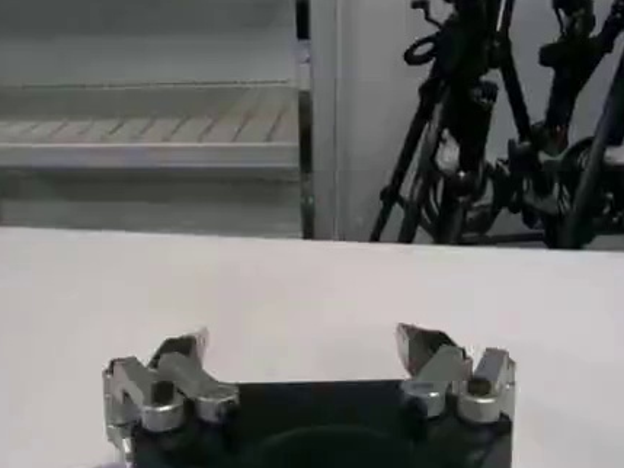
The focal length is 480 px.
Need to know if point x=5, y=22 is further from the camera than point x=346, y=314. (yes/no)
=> yes
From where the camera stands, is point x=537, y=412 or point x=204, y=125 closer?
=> Going with point x=537, y=412.
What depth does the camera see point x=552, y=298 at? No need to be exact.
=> Estimated at 31 centimetres.
